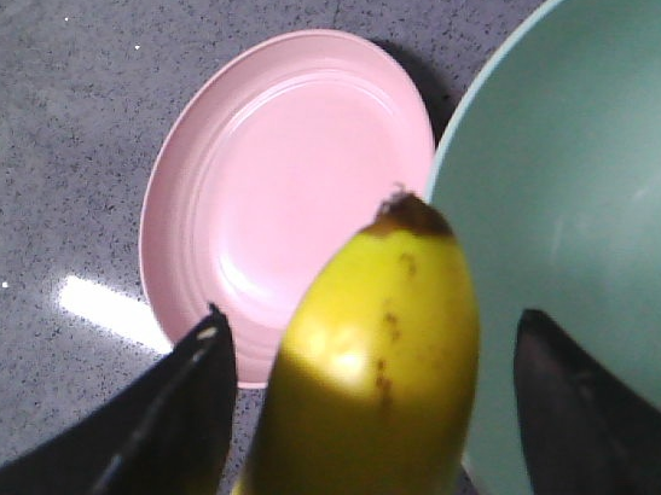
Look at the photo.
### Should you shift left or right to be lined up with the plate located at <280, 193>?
That's left.

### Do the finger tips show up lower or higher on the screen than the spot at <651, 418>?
In the picture, the finger tips appear higher than the spot at <651, 418>.

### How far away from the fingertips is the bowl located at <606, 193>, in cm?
The gap is 14.8 centimetres.

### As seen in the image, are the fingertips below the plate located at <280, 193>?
Yes.

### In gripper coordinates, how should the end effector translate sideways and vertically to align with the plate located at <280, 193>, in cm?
It's 4.7 centimetres to the left and 4.8 centimetres down.

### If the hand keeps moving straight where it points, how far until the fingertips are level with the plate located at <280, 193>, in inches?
Roughly 8.6 inches.

